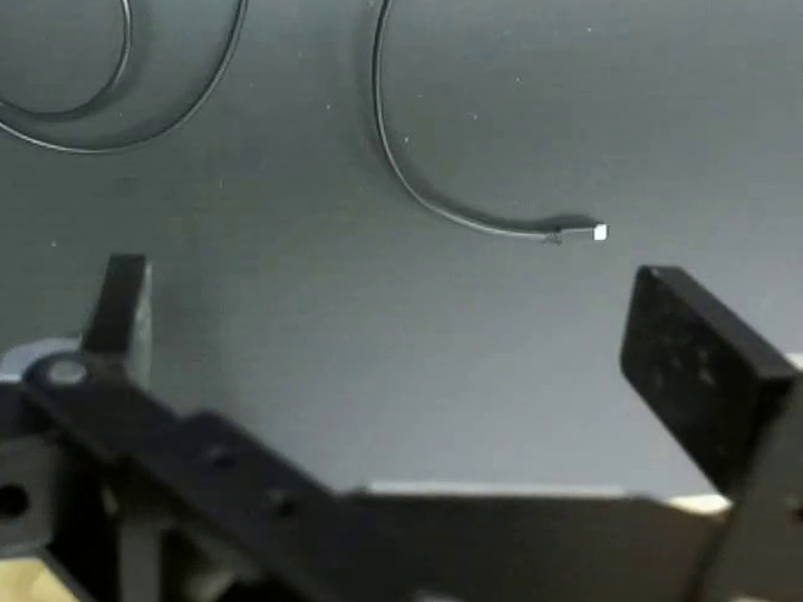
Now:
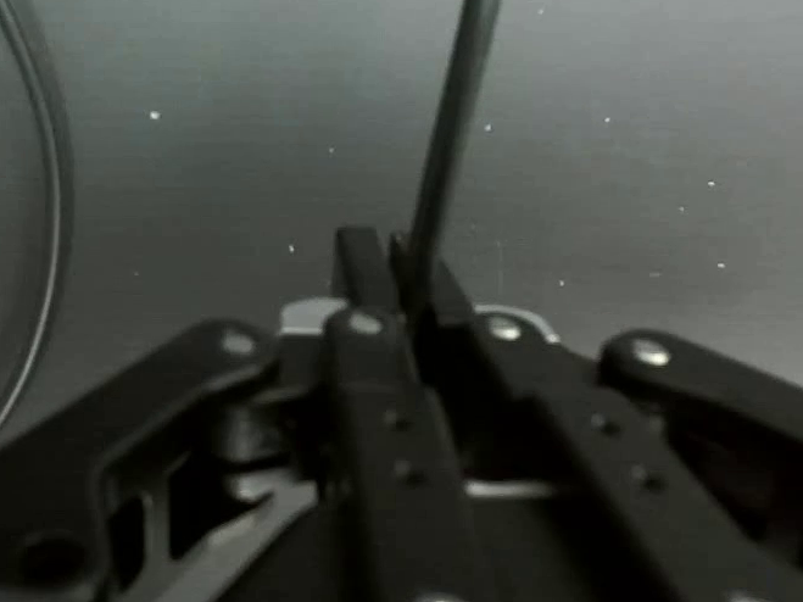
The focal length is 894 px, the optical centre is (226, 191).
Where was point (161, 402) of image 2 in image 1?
on the gripper
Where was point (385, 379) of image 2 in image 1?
on the gripper
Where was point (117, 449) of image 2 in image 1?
on the gripper
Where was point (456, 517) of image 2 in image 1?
on the gripper
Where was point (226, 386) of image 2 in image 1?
on the gripper
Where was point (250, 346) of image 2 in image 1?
on the gripper
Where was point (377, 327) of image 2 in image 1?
on the gripper
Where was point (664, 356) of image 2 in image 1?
on the gripper
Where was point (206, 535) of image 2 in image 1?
on the gripper
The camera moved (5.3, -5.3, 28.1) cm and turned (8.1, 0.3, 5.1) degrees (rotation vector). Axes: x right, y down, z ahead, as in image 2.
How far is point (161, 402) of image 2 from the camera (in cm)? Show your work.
Same point in image 1: it moves with the camera, so can't triangulate
Estimated depth: about 10.7 cm
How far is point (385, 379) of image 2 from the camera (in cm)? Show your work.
Same point in image 1: it moves with the camera, so can't triangulate
Estimated depth: about 10.8 cm
